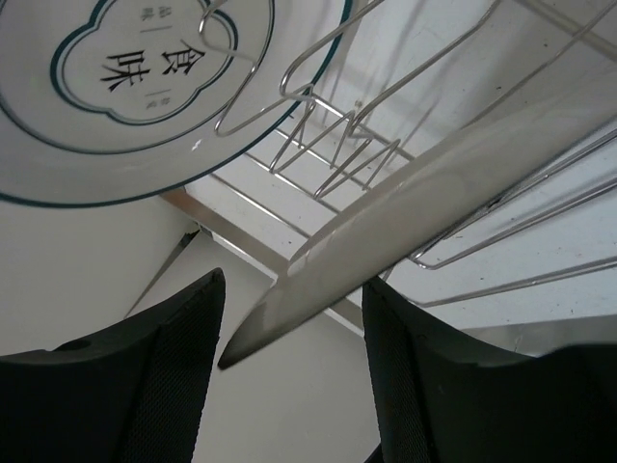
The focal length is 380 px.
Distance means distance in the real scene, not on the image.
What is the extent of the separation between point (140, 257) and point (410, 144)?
673 mm

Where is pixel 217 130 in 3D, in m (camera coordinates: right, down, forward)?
(-0.054, -0.063, 0.223)

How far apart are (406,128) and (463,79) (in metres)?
0.056

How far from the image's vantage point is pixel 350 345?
99.2cm

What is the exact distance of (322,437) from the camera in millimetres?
916

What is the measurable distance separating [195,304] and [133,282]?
793mm

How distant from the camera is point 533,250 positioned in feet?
0.910

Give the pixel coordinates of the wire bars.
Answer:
[337, 154]

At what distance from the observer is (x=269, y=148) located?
1.235 ft

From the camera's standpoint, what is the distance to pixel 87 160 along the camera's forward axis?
181 millimetres

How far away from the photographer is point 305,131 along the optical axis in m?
0.316

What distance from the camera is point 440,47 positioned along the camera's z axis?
0.614 feet

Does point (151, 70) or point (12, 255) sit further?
point (12, 255)

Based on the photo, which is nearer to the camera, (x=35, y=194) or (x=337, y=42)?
(x=35, y=194)

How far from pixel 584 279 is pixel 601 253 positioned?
0.039 meters

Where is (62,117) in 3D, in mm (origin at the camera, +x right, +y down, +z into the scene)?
(-103, -50, 156)

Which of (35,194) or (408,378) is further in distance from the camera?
(35,194)

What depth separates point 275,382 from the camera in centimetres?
93.1
